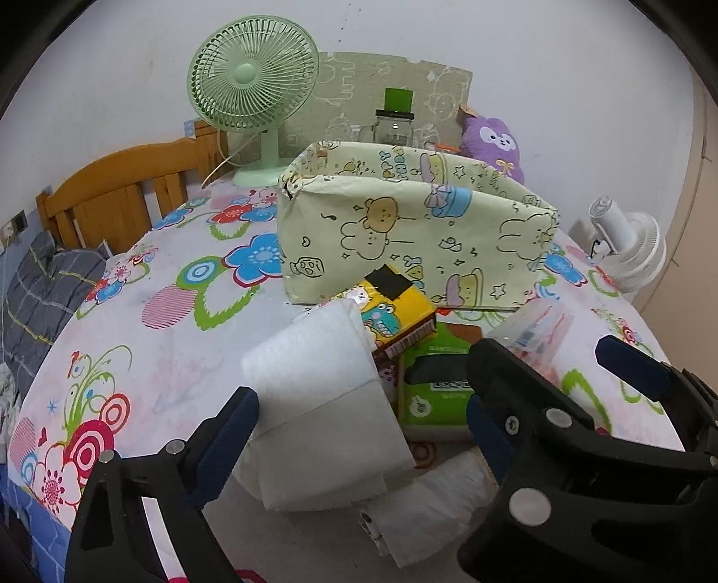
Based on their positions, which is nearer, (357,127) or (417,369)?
(417,369)

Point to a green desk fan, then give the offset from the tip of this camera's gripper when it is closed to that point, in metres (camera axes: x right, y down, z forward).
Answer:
(251,94), offset (-0.164, -0.360, 0.160)

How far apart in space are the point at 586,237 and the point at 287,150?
3.147ft

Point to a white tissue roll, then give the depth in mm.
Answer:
[323, 404], 103 mm

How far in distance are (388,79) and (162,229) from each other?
53.6 cm

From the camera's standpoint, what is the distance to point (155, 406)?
130mm

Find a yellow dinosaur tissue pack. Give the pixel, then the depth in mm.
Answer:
(394, 314), 145 mm

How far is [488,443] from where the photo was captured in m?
0.070

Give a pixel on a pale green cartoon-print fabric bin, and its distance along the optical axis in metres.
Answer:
[403,233], 0.162 metres

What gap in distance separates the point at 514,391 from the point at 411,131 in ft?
1.657

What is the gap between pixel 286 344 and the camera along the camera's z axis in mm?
122

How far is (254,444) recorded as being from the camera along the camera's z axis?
10.5 cm

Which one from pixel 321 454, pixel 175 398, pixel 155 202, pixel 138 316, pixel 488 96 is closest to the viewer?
pixel 321 454

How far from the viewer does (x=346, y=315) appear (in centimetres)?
12.2

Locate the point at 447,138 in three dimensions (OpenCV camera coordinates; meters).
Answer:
(0.199, -0.410, 0.531)

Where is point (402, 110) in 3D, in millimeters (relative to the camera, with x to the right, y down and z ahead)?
(72, -362, 393)

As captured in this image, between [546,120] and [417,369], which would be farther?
[546,120]

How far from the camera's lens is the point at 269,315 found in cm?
19.7

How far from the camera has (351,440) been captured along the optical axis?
9.6cm

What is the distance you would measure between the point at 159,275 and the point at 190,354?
0.422 ft

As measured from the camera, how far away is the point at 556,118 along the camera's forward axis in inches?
17.67

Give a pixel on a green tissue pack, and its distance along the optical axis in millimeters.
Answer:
[430,386], 132 millimeters
